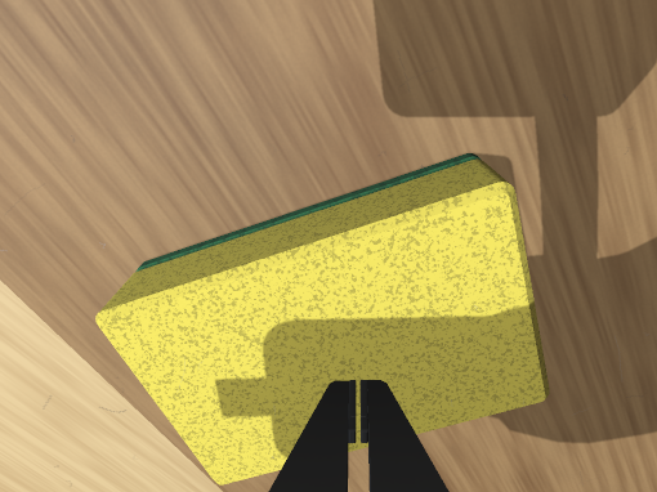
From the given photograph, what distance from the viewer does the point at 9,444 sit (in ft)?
0.58

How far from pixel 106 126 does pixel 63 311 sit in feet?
0.21

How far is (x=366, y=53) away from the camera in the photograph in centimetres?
11.3

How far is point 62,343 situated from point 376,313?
0.11 m

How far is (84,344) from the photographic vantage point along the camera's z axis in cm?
15.3

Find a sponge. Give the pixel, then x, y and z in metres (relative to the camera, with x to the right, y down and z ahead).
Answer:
(338, 311), at (0.003, 0.016, 0.109)

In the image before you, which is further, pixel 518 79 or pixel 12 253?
pixel 12 253

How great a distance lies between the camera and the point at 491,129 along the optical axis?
0.12 m

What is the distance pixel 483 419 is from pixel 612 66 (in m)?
0.13

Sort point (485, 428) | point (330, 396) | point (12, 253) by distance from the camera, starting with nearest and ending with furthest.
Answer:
1. point (330, 396)
2. point (12, 253)
3. point (485, 428)

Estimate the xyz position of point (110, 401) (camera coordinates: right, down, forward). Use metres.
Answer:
(-0.080, 0.057, 0.165)

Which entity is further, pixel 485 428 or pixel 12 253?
pixel 485 428

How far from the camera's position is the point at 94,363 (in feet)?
0.51

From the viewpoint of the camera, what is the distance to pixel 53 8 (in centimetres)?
11.2

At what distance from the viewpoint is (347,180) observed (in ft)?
0.41

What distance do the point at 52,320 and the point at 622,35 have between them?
186mm

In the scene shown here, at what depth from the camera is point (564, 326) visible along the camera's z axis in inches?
5.72

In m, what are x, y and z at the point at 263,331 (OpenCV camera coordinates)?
(-0.016, 0.022, 0.112)
